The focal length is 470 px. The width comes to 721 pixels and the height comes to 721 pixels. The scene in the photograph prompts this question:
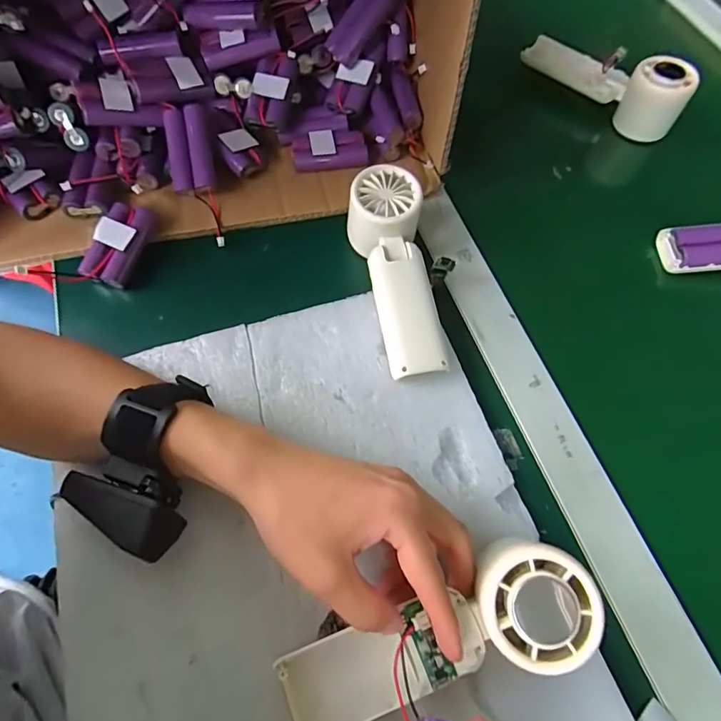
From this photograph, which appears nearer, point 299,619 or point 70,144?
point 299,619

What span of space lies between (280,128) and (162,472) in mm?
316

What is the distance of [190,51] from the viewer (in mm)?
402

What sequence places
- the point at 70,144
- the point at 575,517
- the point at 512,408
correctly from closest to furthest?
the point at 575,517 → the point at 512,408 → the point at 70,144

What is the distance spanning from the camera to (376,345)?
0.347m

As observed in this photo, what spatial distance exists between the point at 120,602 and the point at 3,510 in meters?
0.939

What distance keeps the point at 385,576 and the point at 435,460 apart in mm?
80

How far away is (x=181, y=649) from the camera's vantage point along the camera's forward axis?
26.2 cm

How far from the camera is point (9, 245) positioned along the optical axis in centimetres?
38.8

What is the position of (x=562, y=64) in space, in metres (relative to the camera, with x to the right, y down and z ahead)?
(0.209, -0.307, 0.490)

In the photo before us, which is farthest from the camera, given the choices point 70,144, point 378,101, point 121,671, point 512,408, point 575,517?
point 378,101

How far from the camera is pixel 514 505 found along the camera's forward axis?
302 mm

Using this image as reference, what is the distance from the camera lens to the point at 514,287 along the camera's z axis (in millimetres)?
435

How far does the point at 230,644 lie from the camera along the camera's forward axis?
26.4 centimetres

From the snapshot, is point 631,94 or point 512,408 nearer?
point 512,408

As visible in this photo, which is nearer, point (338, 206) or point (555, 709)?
point (555, 709)

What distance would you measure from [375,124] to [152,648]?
0.433 metres

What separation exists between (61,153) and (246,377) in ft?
0.832

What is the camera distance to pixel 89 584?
0.886ft

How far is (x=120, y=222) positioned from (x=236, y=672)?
0.328 meters

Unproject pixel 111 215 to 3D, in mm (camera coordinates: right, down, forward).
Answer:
(-200, -116, 378)

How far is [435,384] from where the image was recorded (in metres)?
0.333

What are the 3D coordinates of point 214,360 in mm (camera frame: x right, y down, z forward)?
(-105, 0, 340)
